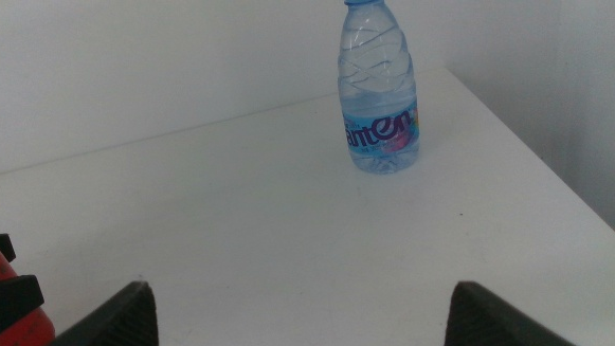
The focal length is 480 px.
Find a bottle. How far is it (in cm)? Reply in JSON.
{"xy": [376, 79], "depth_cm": 39.1}
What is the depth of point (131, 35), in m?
0.561
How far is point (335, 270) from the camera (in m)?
0.348
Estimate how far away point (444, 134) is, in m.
0.472
